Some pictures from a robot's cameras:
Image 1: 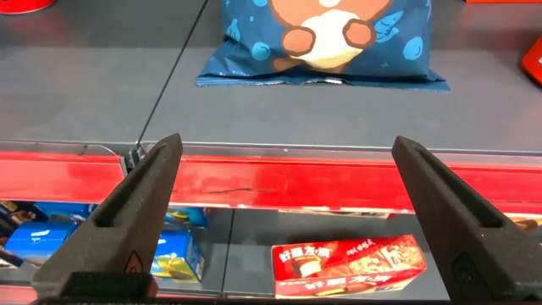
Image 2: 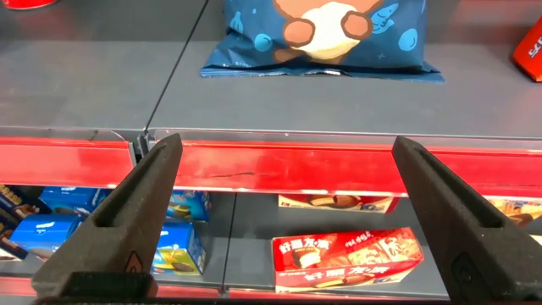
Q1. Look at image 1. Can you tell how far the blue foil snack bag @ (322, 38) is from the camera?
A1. The camera is 20.5 cm from the blue foil snack bag @ (322, 38).

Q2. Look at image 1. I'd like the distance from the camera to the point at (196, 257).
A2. About 50.2 cm.

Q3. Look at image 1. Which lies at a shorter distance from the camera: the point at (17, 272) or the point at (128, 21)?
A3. I'd say the point at (128, 21).

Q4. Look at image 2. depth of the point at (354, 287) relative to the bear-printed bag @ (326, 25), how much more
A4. by 30.4 cm

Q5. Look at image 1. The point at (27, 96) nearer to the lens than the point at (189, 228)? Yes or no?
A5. yes

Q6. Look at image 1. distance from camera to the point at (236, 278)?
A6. The point at (236, 278) sits about 53.0 cm away.

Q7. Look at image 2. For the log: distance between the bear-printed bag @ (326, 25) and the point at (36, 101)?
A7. ~25.3 cm

